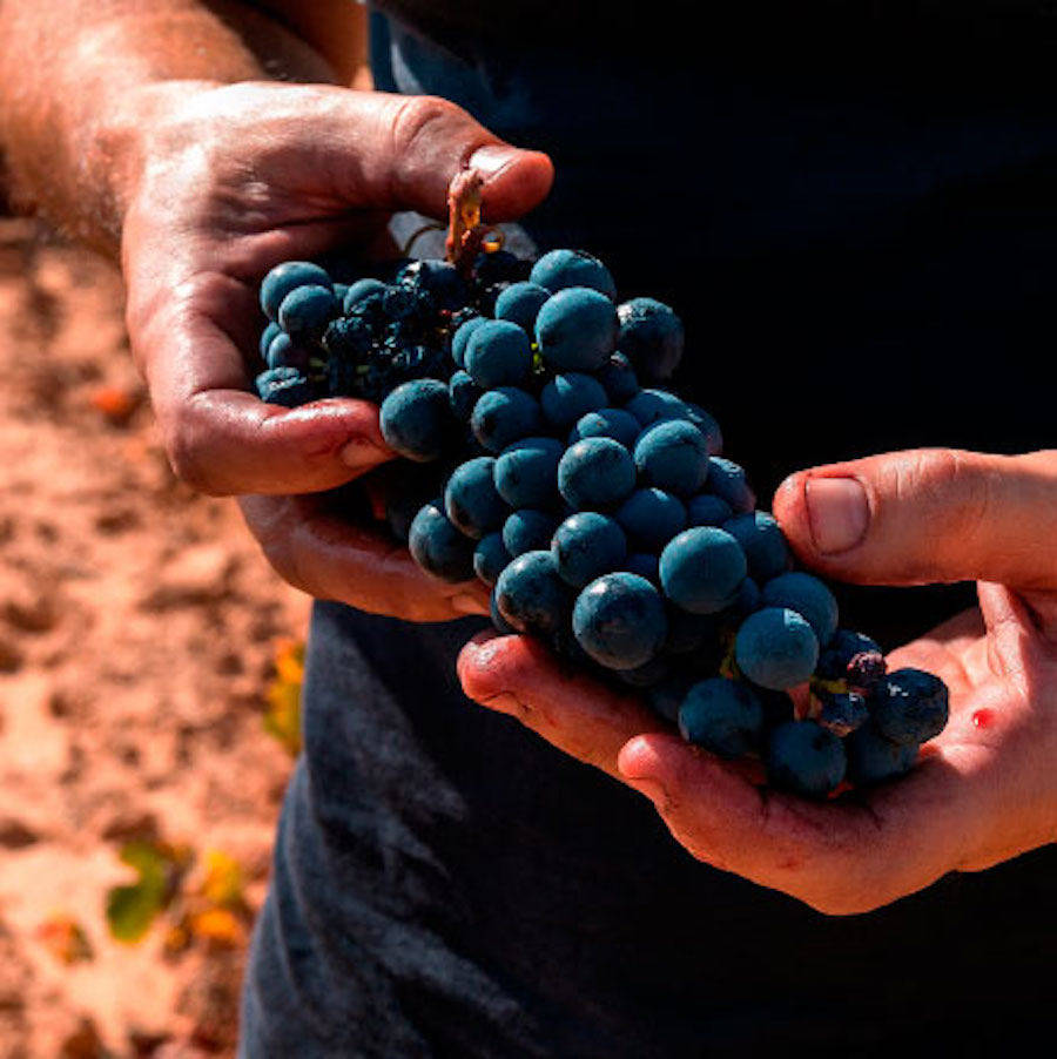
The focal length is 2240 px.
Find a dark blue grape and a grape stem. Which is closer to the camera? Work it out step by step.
Dark blue grape: pixel (620, 621), depth ≈ 42.5 cm
Grape stem: pixel (468, 222), depth ≈ 47.8 cm
Compare the depths: 42.5 < 47.8
Answer: dark blue grape
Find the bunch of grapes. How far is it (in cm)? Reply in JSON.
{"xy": [596, 503], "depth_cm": 44.0}
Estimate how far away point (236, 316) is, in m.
0.53
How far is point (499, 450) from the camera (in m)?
0.46
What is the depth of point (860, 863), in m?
0.44
